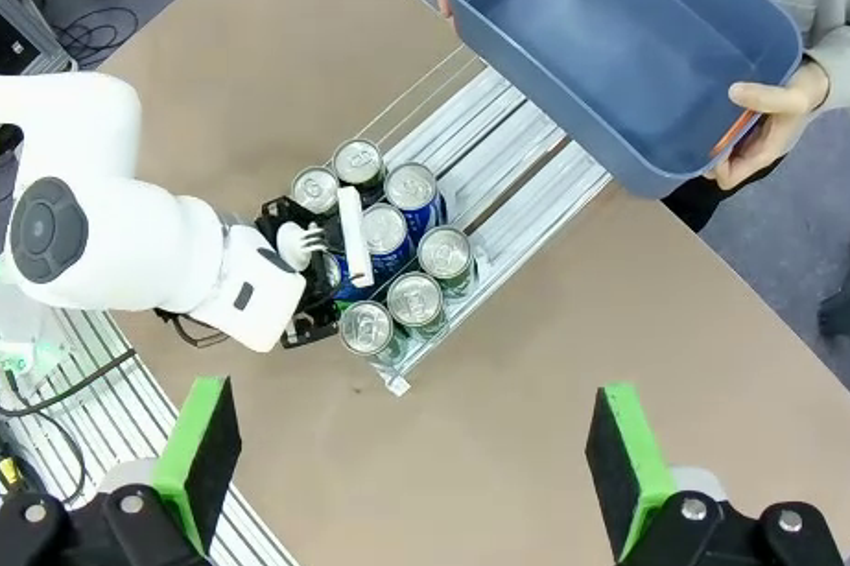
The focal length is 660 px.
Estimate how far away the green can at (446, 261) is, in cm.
62.0
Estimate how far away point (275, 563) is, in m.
0.802
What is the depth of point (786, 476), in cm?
63.2
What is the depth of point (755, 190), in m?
1.651
